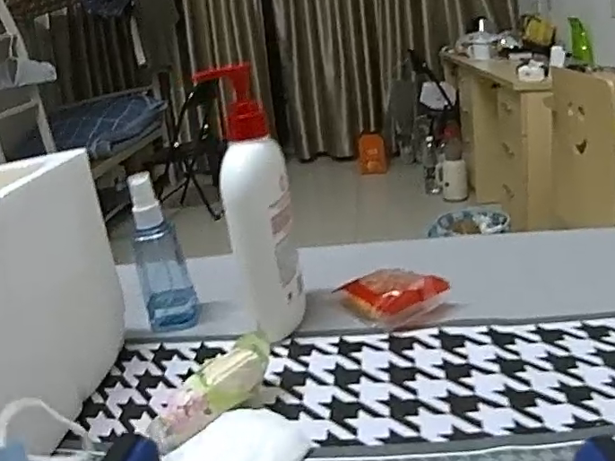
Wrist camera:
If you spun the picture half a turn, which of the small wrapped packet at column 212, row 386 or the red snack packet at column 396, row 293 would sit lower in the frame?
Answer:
the red snack packet
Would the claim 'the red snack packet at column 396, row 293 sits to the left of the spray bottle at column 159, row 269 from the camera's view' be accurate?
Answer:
no
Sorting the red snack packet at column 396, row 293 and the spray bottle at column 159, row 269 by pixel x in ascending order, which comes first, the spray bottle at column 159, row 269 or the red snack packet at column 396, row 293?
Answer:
the spray bottle
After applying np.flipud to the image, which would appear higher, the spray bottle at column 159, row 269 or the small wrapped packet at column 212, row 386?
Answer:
the small wrapped packet
